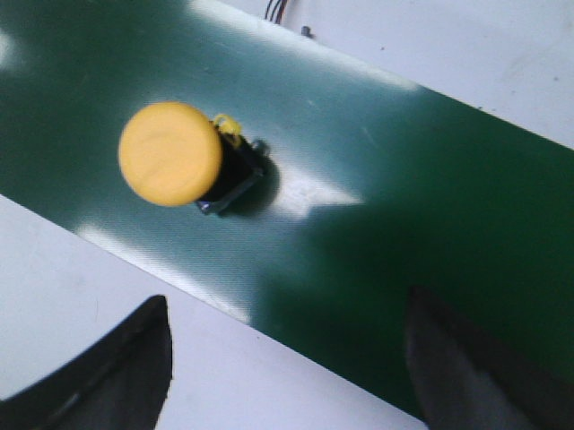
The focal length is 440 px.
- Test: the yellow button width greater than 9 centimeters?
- no
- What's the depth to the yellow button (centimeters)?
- I'd say 15.0 centimeters.
